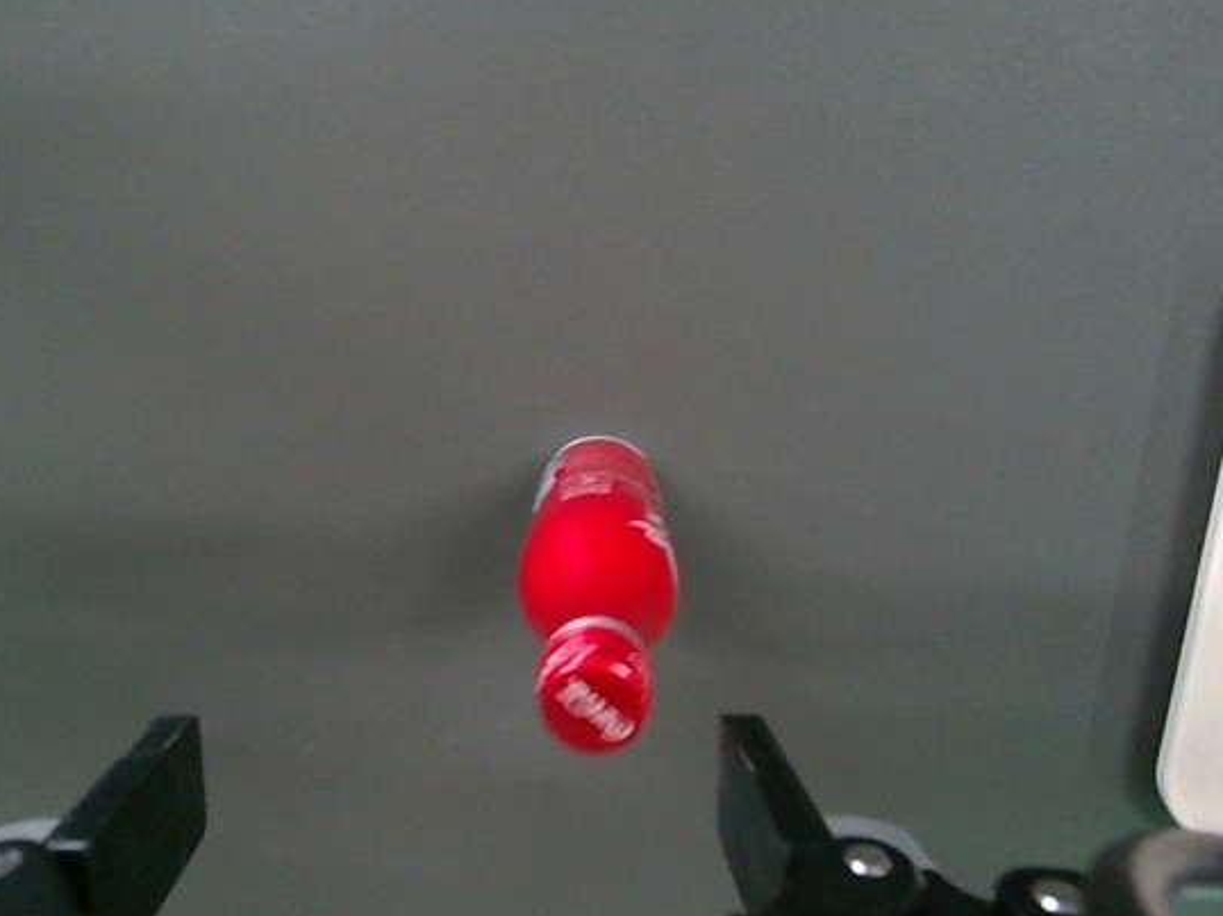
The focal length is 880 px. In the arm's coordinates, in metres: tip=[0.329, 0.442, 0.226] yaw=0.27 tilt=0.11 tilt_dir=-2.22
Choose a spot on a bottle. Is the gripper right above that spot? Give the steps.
Bottle: pixel (598, 564)
Where the gripper would land: (533, 446)
Error right in the picture ≈ 0.028 m
Error up in the picture ≈ -0.008 m
Picture right, in the arm's axes = (cos(yaw), sin(yaw)) = (cos(0.27), sin(0.27)) = (0.964, 0.267)
Picture up, in the arm's axes = (-sin(yaw), cos(yaw)) = (-0.267, 0.964)
Move = error right × picture right + error up × picture up = 0.028 × (0.964, 0.267) + (-0.008) × (-0.267, 0.964) = (0.029, 0.000) m
Goal = tip + move = (0.329, 0.442) + (0.029, 0.000) = (0.358, 0.442) m
Distance to move = √(0.029² + 0.000²) = 0.029 m
Lined up (within 0.02 m)? 0.029 ≥ 0.02, so no
